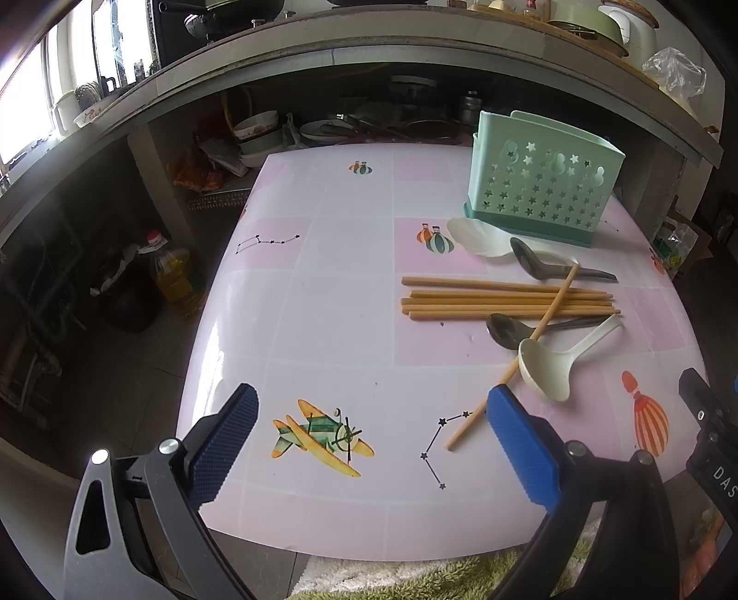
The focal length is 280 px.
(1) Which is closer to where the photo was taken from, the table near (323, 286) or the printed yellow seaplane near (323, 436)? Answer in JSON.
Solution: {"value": "printed yellow seaplane"}
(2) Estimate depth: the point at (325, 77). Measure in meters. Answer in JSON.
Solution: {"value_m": 0.713}
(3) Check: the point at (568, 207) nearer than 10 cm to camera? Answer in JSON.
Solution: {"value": false}
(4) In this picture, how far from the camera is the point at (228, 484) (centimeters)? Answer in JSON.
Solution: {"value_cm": 15.3}
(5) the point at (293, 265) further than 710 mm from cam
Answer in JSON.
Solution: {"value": false}
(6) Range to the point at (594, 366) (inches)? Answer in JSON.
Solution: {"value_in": 7.5}
